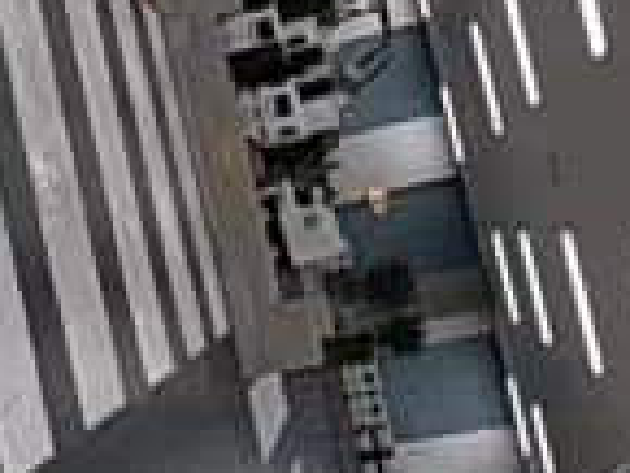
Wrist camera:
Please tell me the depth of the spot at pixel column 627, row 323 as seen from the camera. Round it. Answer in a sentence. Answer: It's about 7.6 metres away.
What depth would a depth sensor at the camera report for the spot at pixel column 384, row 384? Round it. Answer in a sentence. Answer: That's 15.3 metres.
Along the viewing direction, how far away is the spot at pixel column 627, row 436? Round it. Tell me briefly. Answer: Maybe 8.3 metres.
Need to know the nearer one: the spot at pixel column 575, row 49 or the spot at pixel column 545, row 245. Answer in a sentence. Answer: The nearer one is the spot at pixel column 575, row 49.
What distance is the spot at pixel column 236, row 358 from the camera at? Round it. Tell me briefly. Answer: About 6.5 metres.
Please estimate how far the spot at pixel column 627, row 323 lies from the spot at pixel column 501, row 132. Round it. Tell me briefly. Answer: About 3.8 metres.
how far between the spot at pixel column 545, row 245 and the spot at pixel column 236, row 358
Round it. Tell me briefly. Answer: Close to 4.4 metres.
